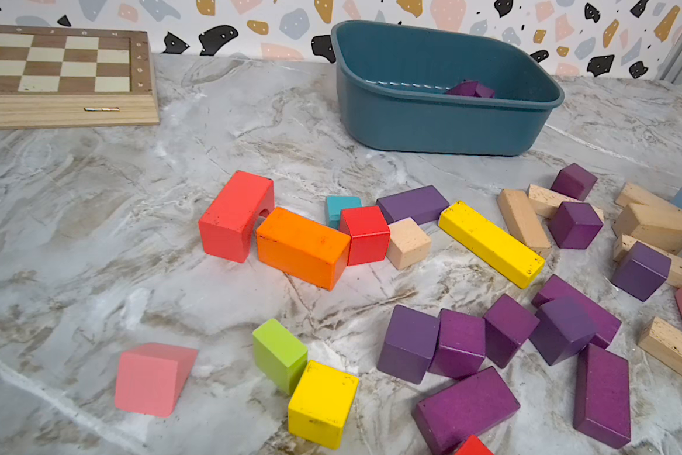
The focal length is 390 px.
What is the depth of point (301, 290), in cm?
26.7
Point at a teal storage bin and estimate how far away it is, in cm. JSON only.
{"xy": [398, 63], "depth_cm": 47.7}
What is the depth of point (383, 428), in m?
0.22
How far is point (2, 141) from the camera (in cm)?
29.9
